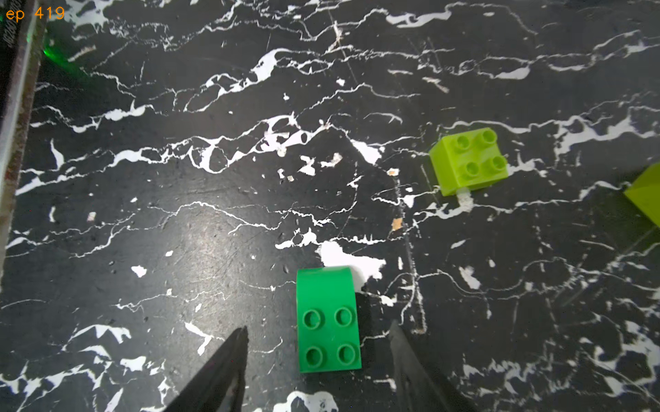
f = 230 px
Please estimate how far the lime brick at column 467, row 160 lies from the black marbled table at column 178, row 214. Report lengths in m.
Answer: ~0.179 meters
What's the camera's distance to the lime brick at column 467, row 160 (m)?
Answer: ~0.137 meters
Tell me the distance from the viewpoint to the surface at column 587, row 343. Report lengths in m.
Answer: ~0.133 meters
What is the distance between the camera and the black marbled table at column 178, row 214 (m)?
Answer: ~0.146 meters
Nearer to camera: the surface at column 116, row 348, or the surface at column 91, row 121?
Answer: the surface at column 116, row 348
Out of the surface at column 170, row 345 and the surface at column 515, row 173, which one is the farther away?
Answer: the surface at column 515, row 173
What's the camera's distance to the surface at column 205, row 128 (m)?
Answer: ~0.158 meters
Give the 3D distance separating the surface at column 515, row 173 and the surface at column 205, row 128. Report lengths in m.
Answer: ~0.210 meters
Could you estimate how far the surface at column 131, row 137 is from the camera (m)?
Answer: ~0.156 meters
